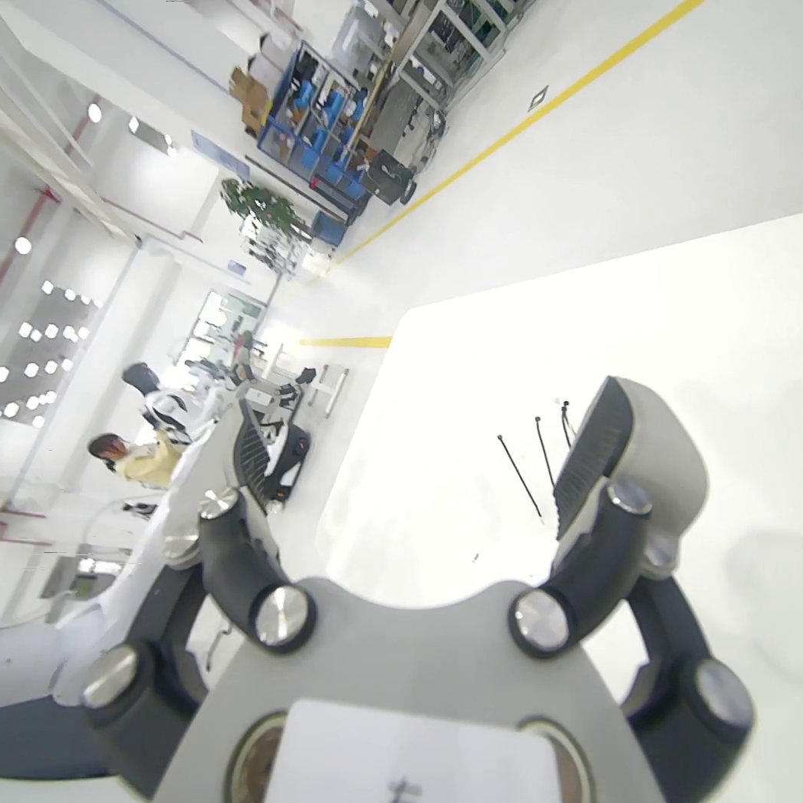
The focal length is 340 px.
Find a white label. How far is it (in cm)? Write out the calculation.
Pixel: (340, 753)
Endpoints: (278, 752), (554, 752)
Span in pixels = 554 - 278 = 276 px
True span: about 3.4 cm
Depth = focal length * true span / span in pixels = 340 * 3.4 / 276 = 4.2 cm
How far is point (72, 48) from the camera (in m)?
3.260
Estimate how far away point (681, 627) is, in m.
0.067
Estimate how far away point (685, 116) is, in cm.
119.9
